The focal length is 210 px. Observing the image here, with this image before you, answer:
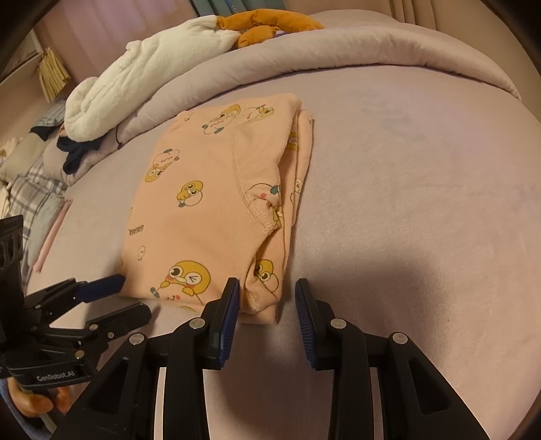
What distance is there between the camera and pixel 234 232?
0.418 ft

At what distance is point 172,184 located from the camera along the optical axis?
17.3 cm

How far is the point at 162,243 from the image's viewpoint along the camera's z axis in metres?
0.15

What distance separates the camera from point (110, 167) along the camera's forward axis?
395mm

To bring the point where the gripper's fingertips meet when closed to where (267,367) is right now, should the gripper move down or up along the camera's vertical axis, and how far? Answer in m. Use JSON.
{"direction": "down", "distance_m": 0.038}

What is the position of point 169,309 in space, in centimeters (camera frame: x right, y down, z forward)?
(-7.4, 5.7, 13.3)

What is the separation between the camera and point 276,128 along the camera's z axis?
0.480 ft

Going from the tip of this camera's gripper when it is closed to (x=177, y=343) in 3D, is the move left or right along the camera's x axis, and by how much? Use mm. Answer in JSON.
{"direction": "left", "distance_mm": 36}

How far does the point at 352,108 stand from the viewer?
194 millimetres

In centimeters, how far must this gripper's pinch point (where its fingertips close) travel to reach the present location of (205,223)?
6.3

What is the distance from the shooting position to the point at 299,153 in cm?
16.2

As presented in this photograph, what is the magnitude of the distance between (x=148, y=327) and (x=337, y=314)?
0.14 metres

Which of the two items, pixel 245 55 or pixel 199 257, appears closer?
pixel 199 257

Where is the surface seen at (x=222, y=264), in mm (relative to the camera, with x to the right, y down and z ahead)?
(-30, 21, 128)

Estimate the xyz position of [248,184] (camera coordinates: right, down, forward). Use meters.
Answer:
(-0.014, -0.031, 0.133)

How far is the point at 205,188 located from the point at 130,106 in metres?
0.45

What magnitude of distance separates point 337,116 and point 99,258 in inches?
13.12

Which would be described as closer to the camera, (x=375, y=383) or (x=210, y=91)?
(x=375, y=383)

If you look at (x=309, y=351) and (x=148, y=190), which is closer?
(x=309, y=351)

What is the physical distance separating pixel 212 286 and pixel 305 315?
0.06 metres

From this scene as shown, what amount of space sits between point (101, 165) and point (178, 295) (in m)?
0.60

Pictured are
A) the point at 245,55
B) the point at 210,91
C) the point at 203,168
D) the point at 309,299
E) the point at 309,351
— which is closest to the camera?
the point at 309,351

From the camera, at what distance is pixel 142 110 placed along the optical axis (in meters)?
0.38

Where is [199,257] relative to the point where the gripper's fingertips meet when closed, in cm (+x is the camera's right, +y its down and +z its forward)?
(-4.9, -1.9, 0.5)

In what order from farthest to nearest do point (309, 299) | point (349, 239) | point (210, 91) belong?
point (210, 91) → point (349, 239) → point (309, 299)

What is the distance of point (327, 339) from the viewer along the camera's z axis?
2.81 inches

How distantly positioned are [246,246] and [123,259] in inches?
5.57
